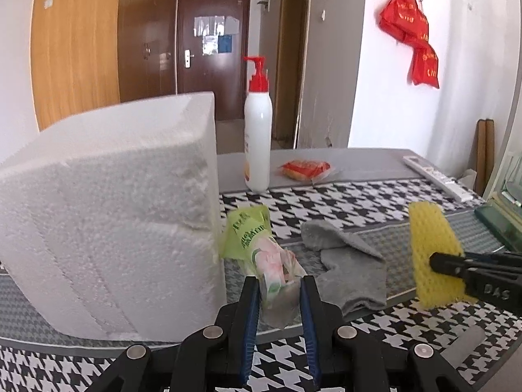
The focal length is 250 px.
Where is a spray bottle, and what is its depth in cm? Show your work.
Location: (259, 103)
Edge pixels: (244, 124), (271, 124)
Apparent size = 271 - 244 = 27 px
Real size: about 3.7 cm
Depth = focal length * real size / apparent size = 250 * 3.7 / 27 = 34.3 cm
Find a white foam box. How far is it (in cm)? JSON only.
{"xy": [101, 218], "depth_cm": 10.3}
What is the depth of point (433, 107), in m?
1.406
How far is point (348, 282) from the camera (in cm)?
23.2
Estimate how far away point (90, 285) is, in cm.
12.5
